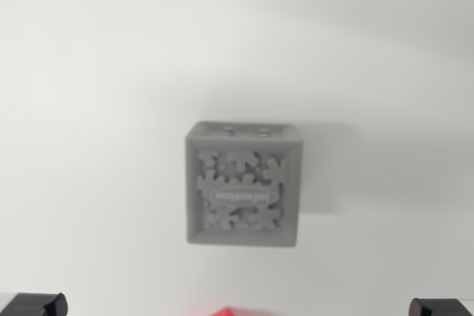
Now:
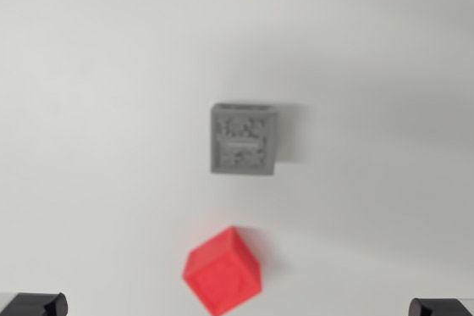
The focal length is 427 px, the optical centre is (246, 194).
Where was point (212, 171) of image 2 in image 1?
[191, 240]
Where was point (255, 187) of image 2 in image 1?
[262, 250]
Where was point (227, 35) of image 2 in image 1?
[215, 10]
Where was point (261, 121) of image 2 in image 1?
[275, 156]
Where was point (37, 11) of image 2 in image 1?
out of view
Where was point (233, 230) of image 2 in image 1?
[228, 314]
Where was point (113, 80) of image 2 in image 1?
[32, 86]
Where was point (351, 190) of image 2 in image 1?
[413, 254]
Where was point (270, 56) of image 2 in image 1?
[287, 44]
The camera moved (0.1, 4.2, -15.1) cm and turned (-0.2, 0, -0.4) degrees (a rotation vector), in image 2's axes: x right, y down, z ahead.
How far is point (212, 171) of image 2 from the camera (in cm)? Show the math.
Same point in image 1: (191, 240)
Lens distortion: small
Corrected for the turn = (191, 240) rotated by (0.2, 0, 0.4) degrees = (191, 238)
Shift in y = 238 − 171 = 67 px
Pixels from centre = 238 − 194 = 44 px
Depth = (focal length × move down − pixels from centre × move ahead) ÷ shift = (427 × 4.2 − 44 × (-15.1)) ÷ 67 = (1793.4 − (-664.4)) ÷ 67 = 2457.8 ÷ 67 = 36.7 cm
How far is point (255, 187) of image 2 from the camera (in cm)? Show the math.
Same point in image 1: (262, 250)
Lens distortion: small
Corrected for the turn = (262, 250) rotated by (0.2, 0, 0.4) degrees = (262, 249)
Shift in y = 249 − 187 = 62 px
Pixels from centre = 249 − 194 = 55 px
Depth = (focal length × move down − pixels from centre × move ahead) ÷ shift = (427 × 4.2 − 55 × (-15.1)) ÷ 62 = (1793.4 − (-830.5)) ÷ 62 = 2623.9 ÷ 62 = 42.3 cm
